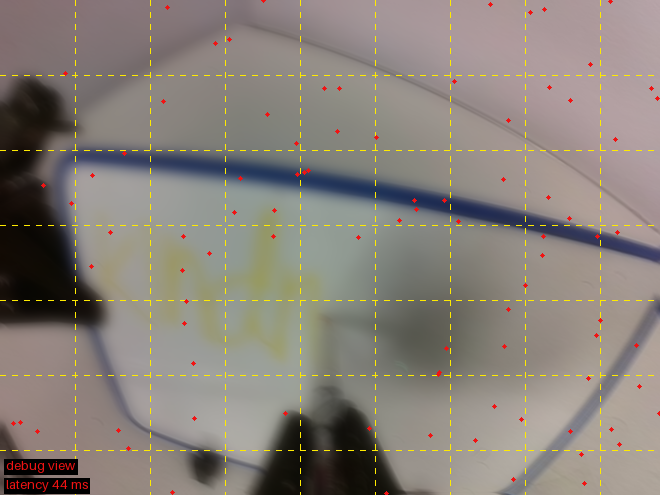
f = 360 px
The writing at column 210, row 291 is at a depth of 15 centimeters.
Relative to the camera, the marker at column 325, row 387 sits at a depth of 10 centimeters.
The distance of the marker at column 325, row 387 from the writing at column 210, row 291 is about 7 centimeters.
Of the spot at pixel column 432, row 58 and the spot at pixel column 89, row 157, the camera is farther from the spot at pixel column 432, row 58.
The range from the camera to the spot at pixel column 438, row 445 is 17 centimeters.
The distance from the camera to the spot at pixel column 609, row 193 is 41 centimeters.
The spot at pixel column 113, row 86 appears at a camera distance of 53 centimeters.
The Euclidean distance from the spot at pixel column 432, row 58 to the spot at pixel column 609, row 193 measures 35 centimeters.
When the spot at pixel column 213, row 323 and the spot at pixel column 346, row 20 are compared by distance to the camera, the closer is the spot at pixel column 213, row 323.
